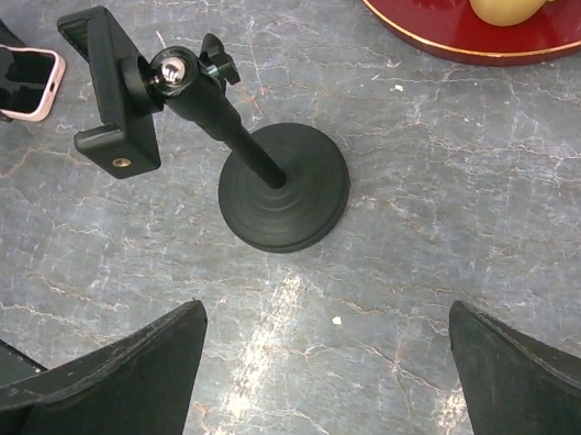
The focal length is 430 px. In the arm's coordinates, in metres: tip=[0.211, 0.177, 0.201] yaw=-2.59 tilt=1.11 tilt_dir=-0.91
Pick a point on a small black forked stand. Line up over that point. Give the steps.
Small black forked stand: at (283, 180)
Going straight down, the gripper lands at: (379, 332)
Offset right in the image ≈ -0.070 m
Offset up in the image ≈ 0.119 m
Image right, in the arm's axes = (cos(yaw), sin(yaw)) = (cos(-2.59), sin(-2.59)) = (-0.852, -0.524)
Image up, in the arm's axes = (-sin(yaw), cos(yaw)) = (0.524, -0.852)
Move = offset right · image right + offset up · image up = -0.070 · (-0.852, -0.524) + 0.119 · (0.524, -0.852) = (0.122, -0.065) m
New position = tip + move = (0.211, 0.177) + (0.122, -0.065) = (0.333, 0.112) m
Length of the move = √(0.122² + (-0.065)²) = 0.138 m
Lined up to begin with (within 0.02 m)? 0.138 ≥ 0.02, so no
